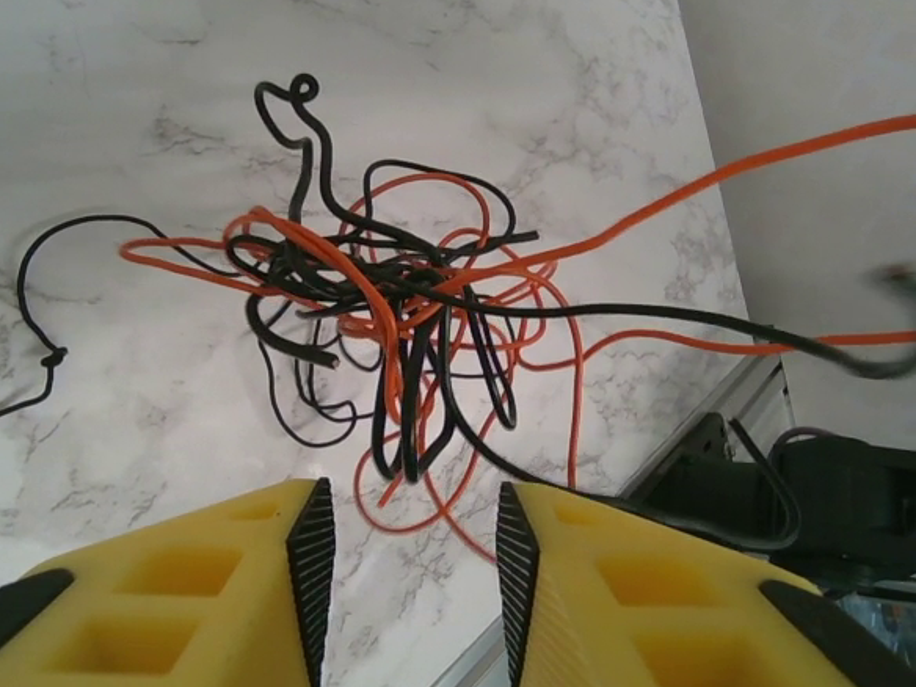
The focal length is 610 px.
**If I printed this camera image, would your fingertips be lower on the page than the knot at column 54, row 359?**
yes

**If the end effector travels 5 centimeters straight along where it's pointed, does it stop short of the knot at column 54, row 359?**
yes

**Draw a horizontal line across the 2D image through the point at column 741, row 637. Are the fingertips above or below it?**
above

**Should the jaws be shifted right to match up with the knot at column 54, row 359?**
no

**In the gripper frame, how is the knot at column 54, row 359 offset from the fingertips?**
11.4 centimeters to the left; 3.0 centimeters down; 8.9 centimeters forward

